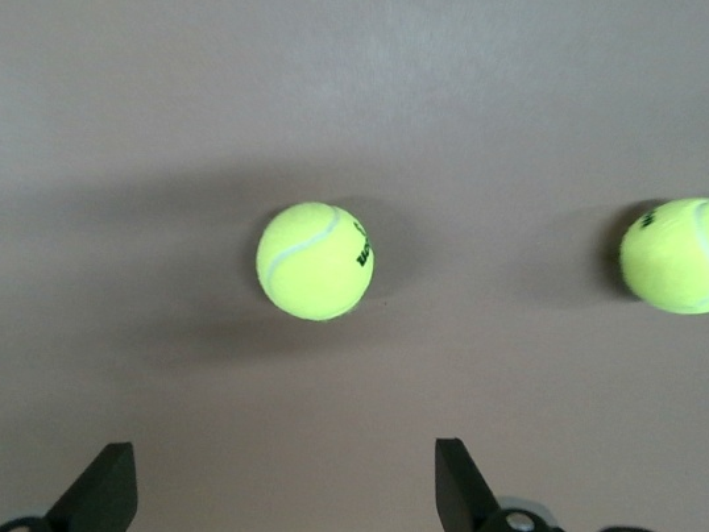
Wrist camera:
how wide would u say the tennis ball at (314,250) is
6.1 cm or so.
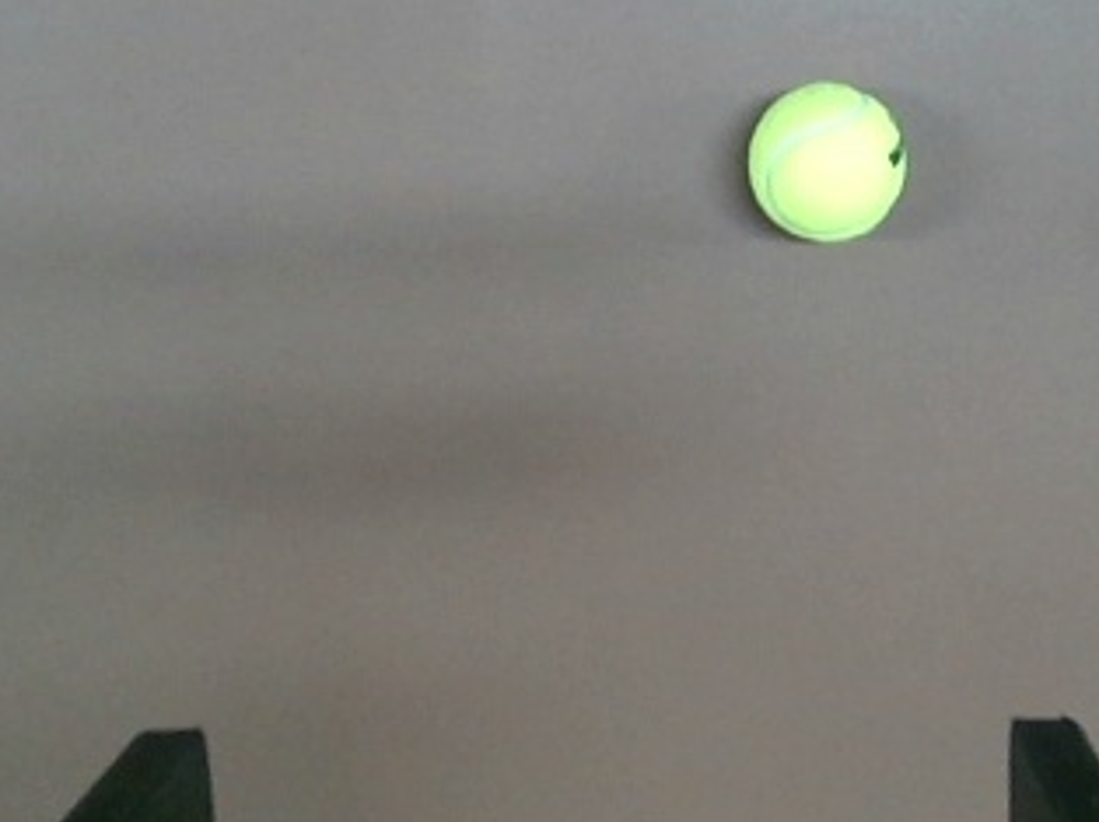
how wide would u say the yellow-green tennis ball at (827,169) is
6.4 cm or so.
